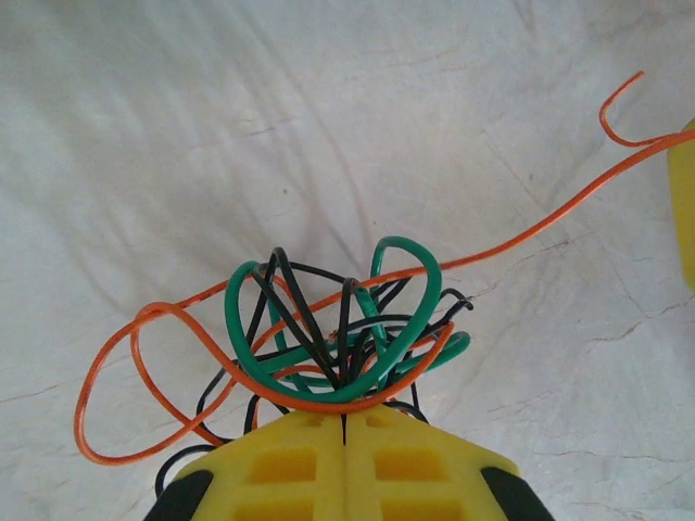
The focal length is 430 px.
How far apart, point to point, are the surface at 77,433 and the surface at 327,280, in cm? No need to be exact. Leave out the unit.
9

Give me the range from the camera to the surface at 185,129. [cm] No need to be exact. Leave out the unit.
13

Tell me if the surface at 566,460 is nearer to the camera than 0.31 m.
yes

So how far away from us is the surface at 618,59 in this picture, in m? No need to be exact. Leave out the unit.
0.17

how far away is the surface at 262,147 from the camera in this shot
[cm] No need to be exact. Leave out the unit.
14

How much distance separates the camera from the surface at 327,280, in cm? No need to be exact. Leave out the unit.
15

